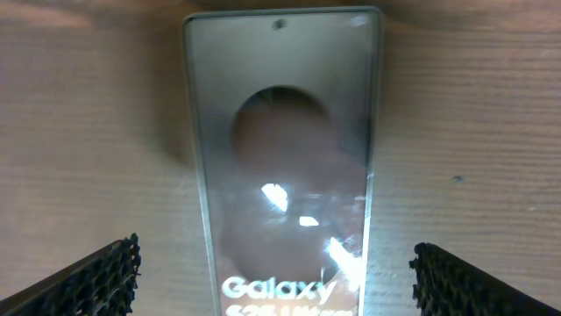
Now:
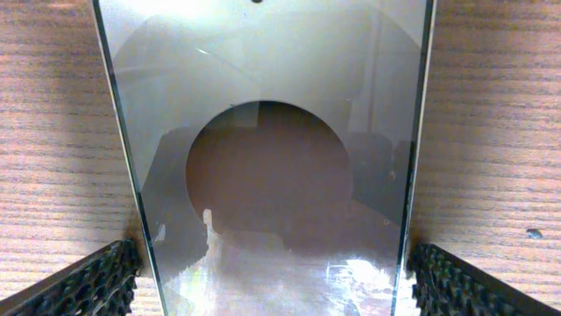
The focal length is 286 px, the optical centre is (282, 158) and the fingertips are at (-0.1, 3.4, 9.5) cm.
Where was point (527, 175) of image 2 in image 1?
[448, 139]
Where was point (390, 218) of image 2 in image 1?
[359, 162]
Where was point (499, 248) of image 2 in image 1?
[435, 191]
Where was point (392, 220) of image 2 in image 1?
[360, 164]
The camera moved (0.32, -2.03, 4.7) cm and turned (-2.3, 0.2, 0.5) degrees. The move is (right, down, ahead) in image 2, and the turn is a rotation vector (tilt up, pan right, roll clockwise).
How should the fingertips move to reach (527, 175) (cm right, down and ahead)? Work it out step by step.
Match in image 1: (448, 139)
Lens distortion: small
With the camera's turn undone = (448, 139) rotated by (2.3, -0.2, -0.5) degrees = (447, 126)
Disparity in x = 447 - 527 = -80 px
Pixels from centre = 447 - 282 = 165 px
Depth = (focal length * move right - pixels from centre * move ahead) / disparity = (286 * 0.32 - 165 * 4.7) / (-80) = (91.52 - 775.5) / (-80) = -683.98 / (-80) = 8.5 cm
Right of the camera = (x - centre x) * depth / focal length = (527 - 282) * 8.5 / 286 = 7.3 cm
Down from the camera = (y - centre y) * depth / focal length = (175 - 158) * 8.5 / 286 = 0.5 cm
From the fingertips = (right, down, depth) - fingertips = (7.3, 0.5, 8.5) - (-0.1, 3.4, 9.5) = (7.4, -2.9, -1.0) cm
If I closed now, would that point be between the fingertips? no
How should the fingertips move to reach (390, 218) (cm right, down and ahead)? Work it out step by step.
Match in image 1: (359, 162)
Lens distortion: small
With the camera's turn undone = (359, 162) rotated by (2.3, -0.2, -0.5) degrees = (358, 150)
Disparity in y = 150 - 218 = -68 px
Pixels from centre = 150 - 158 = -8 px
Depth = (focal length * move down - pixels from centre * move ahead) / disparity = (286 * (-2.03) - (-8) * 4.7) / (-68) = (-580.58 - (-37.6)) / (-68) = -542.98 / (-68) = 8.0 cm
Right of the camera = (x - centre x) * depth / focal length = (390 - 282) * 8.0 / 286 = 3.0 cm
Down from the camera = (y - centre y) * depth / focal length = (218 - 158) * 8.0 / 286 = 1.7 cm
From the fingertips = (right, down, depth) - fingertips = (3.0, 1.7, 8.0) - (-0.1, 3.4, 9.5) = (3.1, -1.7, -1.5) cm
If I closed now, would that point be between the fingertips? no
